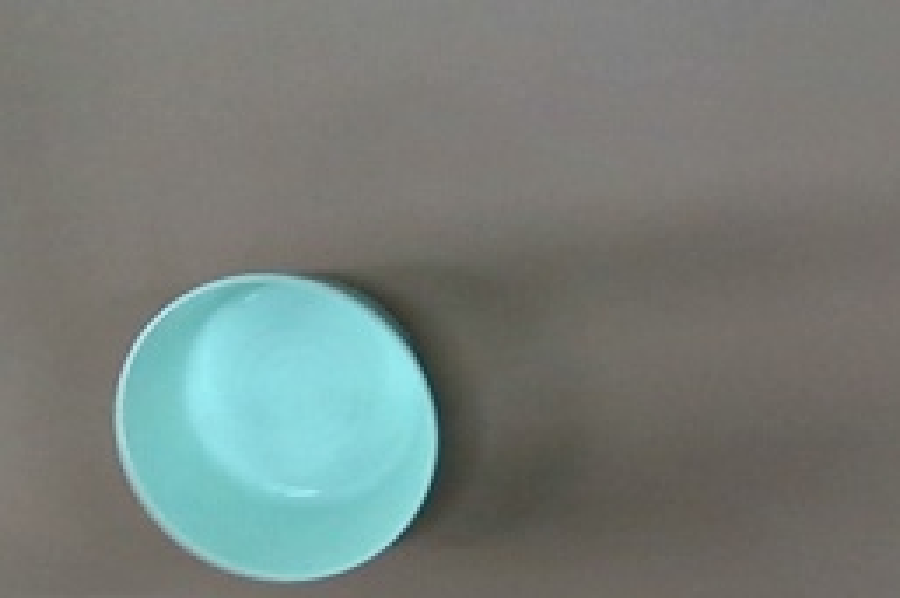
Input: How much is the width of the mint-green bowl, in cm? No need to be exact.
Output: ~12 cm.
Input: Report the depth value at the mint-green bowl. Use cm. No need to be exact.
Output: ~55 cm.
